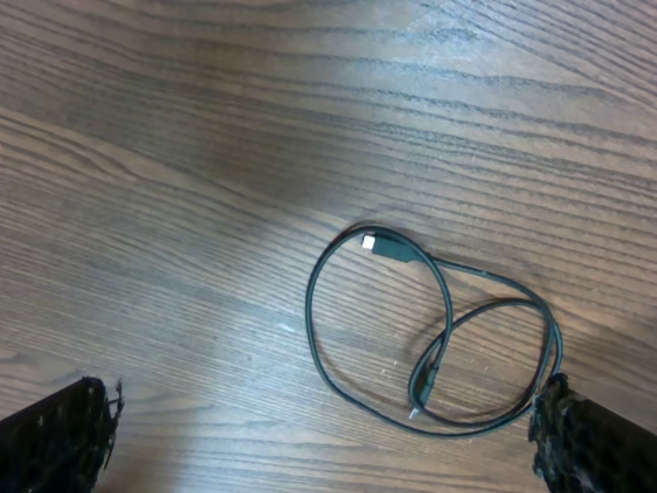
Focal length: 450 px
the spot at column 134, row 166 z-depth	25.0 cm
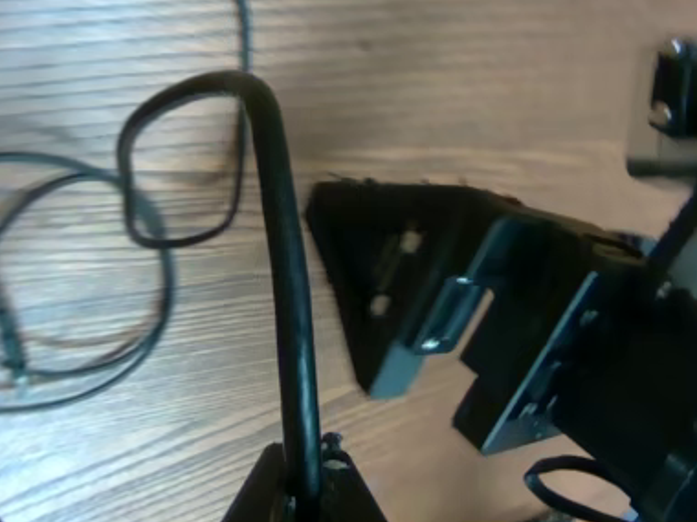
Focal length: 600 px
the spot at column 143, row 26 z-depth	28.1 cm
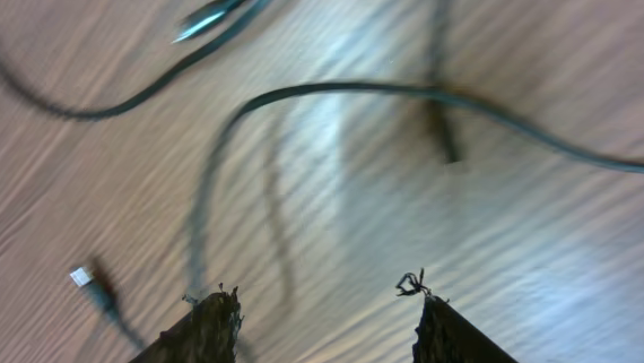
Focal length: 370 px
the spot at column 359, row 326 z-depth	23.0 cm
